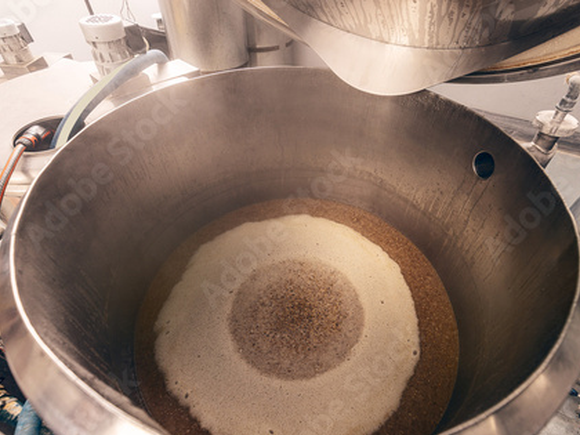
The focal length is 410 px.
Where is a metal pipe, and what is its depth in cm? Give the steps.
Location: (555, 123)
Edges: (536, 159), (579, 75)
Span in the image = sqrt((579 - 536)^2 + (159 - 75)^2) = 94 px
Physical span: about 21.9 cm
Distance = focal length * physical span / span in the image = 410 * 21.9 / 94 = 95.5 cm
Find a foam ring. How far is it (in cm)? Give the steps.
Location: (265, 344)
Edges: (158, 341), (417, 333)
Span in the image = sqrt((417 - 158)^2 + (341 - 333)^2) = 259 px
Physical span: about 67.2 cm
Distance = focal length * physical span / span in the image = 410 * 67.2 / 259 = 106.4 cm
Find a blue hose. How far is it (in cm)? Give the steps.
Location: (101, 94)
Edges: (50, 144), (158, 50)
Span in the image = sqrt((158 - 50)^2 + (144 - 50)^2) = 143 px
Physical span: about 32.1 cm
Distance = focal length * physical span / span in the image = 410 * 32.1 / 143 = 92.0 cm
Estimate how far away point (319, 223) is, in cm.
131.3
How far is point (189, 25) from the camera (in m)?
1.134
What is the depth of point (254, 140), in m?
1.207
